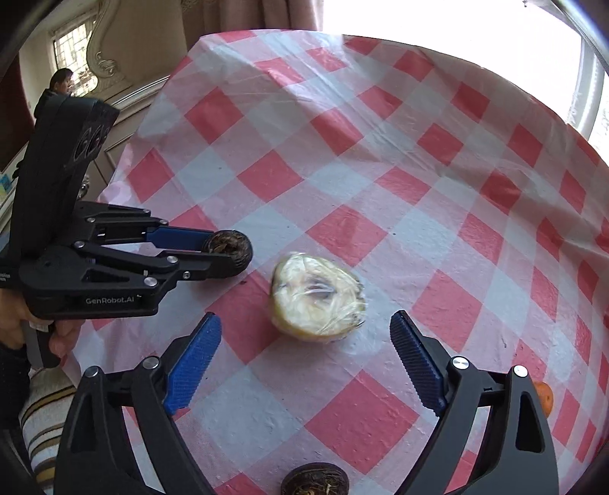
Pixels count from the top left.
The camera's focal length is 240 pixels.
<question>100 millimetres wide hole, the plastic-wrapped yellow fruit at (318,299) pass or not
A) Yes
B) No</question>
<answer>A</answer>
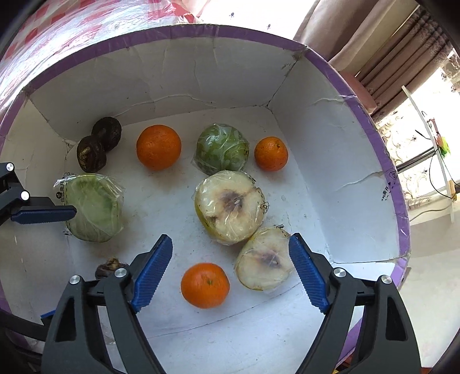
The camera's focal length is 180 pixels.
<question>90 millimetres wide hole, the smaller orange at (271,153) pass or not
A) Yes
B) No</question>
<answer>A</answer>
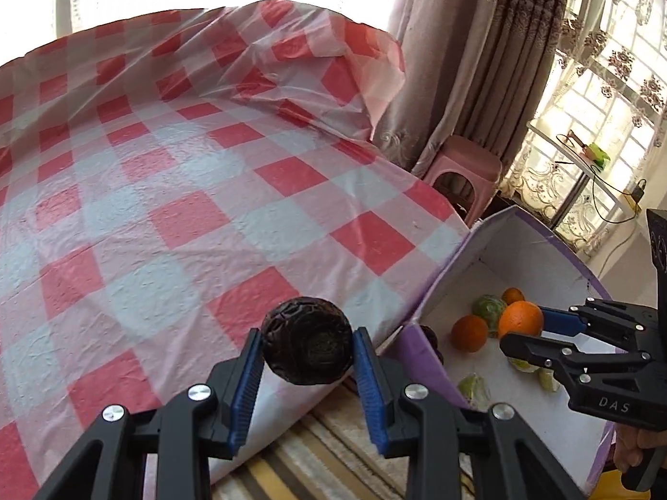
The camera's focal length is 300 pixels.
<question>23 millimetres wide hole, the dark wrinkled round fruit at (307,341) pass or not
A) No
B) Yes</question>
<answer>A</answer>
